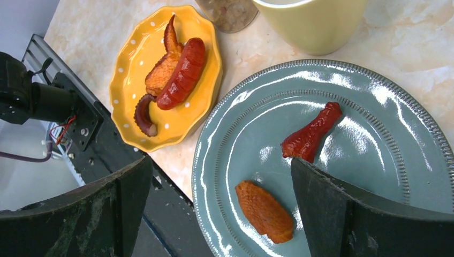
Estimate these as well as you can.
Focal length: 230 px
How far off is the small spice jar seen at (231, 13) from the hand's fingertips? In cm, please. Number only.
18.5
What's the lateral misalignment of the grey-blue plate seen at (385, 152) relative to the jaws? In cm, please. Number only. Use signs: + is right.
12.9
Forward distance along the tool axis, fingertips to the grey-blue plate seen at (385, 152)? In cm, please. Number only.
2.3
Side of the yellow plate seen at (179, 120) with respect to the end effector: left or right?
left
